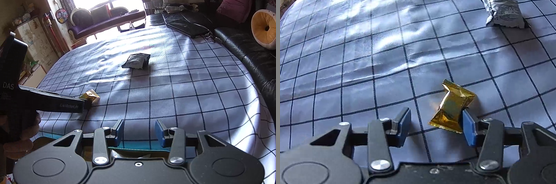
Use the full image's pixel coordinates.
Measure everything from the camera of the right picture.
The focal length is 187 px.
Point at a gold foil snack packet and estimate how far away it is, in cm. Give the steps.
Position in the image: (452, 106)
Opposite edges: (445, 130), (460, 86)
Apparent span = √((460 − 445)² + (130 − 86)²) = 46 px
Real span ≈ 3.7 cm
Depth = focal length × real span / apparent span = 187 × 3.7 / 46 = 15.0 cm
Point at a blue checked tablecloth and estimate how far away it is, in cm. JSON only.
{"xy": [372, 42], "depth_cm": 22.9}
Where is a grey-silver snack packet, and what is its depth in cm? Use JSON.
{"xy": [503, 11], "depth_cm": 21.1}
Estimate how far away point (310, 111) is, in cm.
17.9
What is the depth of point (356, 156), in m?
0.146
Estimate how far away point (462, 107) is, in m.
0.140
